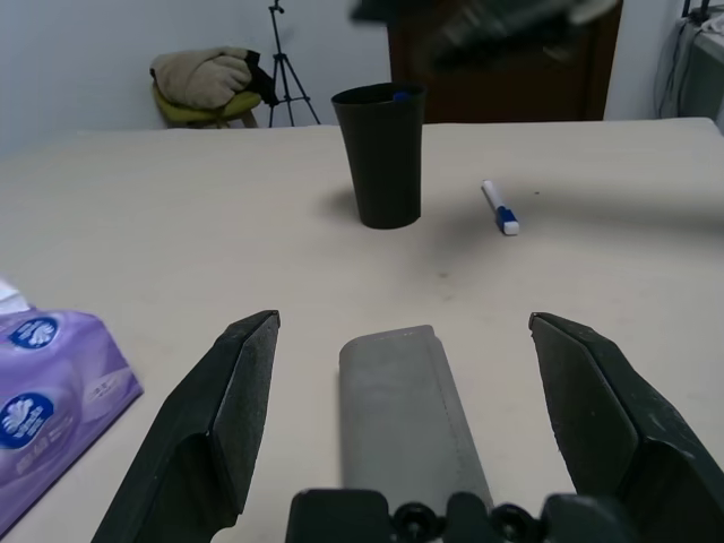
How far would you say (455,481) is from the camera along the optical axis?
0.567ft

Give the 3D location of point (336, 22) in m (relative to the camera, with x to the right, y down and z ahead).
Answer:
(-0.138, -1.240, 2.157)

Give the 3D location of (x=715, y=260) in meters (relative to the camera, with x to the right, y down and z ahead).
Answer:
(0.247, -0.010, 0.310)

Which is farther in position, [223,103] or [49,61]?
[223,103]

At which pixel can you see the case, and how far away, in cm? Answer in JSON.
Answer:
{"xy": [406, 408], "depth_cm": 20.4}

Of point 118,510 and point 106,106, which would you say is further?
point 106,106

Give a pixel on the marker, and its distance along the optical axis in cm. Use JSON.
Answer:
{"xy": [498, 206], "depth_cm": 41.0}

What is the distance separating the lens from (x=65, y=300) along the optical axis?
38.3 centimetres

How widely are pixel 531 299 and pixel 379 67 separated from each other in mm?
2222

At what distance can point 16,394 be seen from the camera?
8.18 inches

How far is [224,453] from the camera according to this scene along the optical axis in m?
0.079

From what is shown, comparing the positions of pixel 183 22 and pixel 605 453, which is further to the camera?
pixel 183 22

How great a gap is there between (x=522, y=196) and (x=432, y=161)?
151 mm

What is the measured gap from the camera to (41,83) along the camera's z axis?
50.89 inches

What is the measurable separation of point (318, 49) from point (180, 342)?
2.271m

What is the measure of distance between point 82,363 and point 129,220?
33.3 centimetres

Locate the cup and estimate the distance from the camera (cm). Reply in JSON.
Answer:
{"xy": [381, 153], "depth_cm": 37.0}

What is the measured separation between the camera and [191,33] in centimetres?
184.9

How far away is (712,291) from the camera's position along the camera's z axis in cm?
28.4

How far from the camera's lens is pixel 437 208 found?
43.8cm
